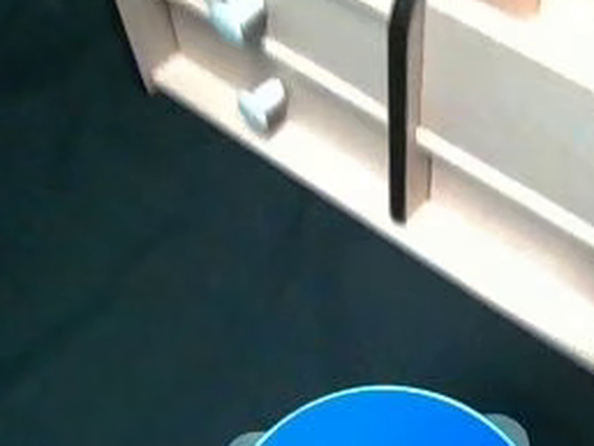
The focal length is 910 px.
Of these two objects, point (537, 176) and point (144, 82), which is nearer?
point (537, 176)

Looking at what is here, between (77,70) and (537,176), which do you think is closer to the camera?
(537,176)

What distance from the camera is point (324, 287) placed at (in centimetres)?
27.3

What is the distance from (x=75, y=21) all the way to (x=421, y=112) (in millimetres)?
167

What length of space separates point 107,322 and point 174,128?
76 millimetres

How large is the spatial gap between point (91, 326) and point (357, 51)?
11.2cm

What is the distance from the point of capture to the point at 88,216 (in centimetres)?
29.8

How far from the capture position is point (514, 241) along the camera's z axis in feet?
0.844

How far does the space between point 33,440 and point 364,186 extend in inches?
4.85

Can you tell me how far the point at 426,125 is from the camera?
0.245 m

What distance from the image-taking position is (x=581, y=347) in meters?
0.248

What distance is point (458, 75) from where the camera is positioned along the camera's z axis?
221mm

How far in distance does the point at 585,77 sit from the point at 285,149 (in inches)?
4.94

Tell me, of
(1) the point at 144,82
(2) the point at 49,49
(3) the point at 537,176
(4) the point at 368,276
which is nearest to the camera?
(3) the point at 537,176

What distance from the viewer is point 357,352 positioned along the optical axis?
0.259 m

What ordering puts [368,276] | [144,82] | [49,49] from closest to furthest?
[368,276], [144,82], [49,49]

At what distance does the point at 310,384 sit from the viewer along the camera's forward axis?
10.03 inches

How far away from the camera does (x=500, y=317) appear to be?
0.260m

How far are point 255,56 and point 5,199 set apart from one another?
0.095 metres

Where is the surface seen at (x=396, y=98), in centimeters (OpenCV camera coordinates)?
(2.6, -3.2, 23.8)

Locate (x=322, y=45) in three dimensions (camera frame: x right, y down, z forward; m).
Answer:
(0.007, -0.048, 0.254)

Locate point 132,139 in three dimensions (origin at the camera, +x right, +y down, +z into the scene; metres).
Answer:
(-0.055, -0.028, 0.315)
